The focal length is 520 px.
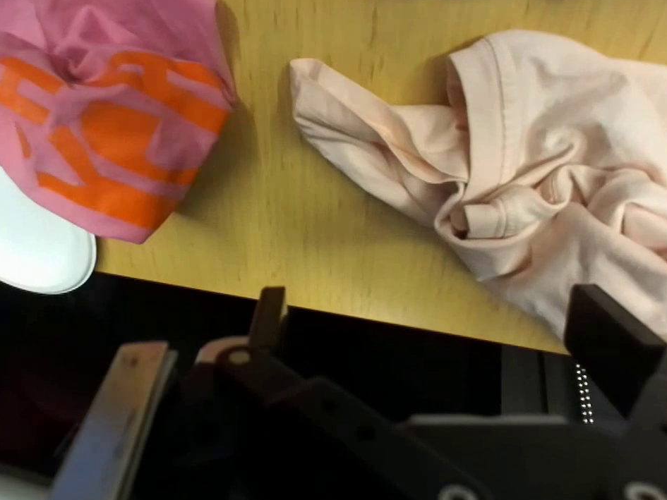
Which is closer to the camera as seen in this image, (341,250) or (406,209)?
(406,209)

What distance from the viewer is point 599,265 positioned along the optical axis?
0.232 m

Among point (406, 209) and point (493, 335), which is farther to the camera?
point (493, 335)

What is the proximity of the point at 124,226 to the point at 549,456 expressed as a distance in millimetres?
250

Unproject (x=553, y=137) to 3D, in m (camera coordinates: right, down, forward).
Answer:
(0.108, -0.056, 0.255)

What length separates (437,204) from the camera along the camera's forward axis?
0.952ft

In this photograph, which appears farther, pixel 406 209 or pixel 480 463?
pixel 406 209

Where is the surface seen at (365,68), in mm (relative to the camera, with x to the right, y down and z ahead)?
(18, -100, 286)

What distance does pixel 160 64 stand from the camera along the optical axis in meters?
0.265

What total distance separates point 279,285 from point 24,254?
23.7cm

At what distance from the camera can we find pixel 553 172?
0.839 feet

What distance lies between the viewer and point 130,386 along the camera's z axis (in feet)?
0.325

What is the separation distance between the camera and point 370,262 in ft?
1.190

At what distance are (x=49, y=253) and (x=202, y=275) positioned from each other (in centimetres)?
14.3

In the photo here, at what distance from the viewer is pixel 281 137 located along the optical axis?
326 millimetres

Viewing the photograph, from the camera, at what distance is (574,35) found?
249mm

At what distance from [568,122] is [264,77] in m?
0.169

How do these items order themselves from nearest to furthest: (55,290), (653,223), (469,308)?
(653,223), (469,308), (55,290)

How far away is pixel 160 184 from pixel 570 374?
1.038 feet

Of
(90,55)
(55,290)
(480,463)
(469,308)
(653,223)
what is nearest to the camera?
(480,463)

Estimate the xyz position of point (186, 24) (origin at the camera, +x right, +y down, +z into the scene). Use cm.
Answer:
(-8.0, -12.3, 28.3)

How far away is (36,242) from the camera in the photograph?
446 mm

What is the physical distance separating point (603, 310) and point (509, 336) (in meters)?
0.241
